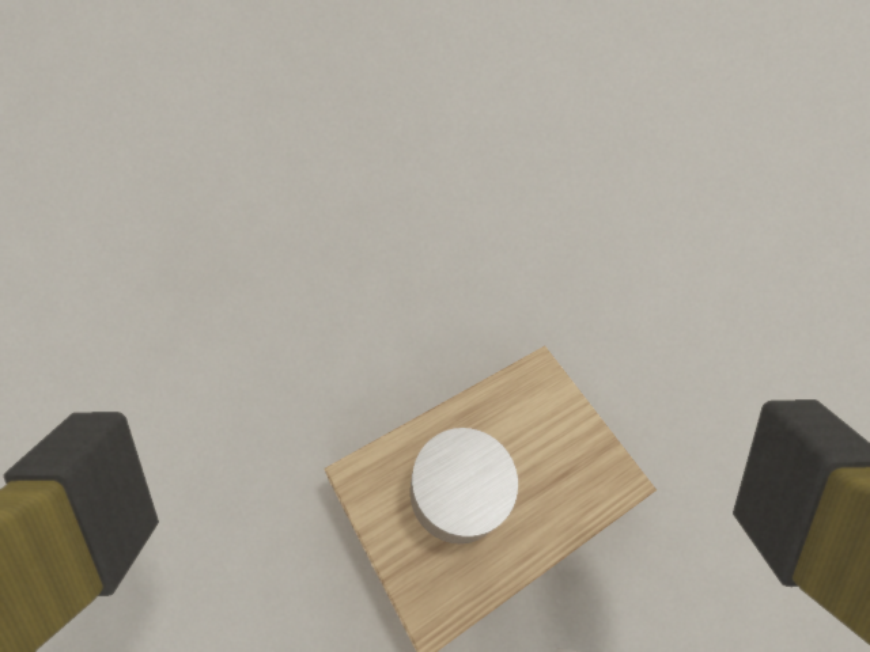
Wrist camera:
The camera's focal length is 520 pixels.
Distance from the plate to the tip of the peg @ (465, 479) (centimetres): 1.5
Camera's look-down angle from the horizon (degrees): 60
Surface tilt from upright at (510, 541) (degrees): 90
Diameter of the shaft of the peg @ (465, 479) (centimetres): 2.7
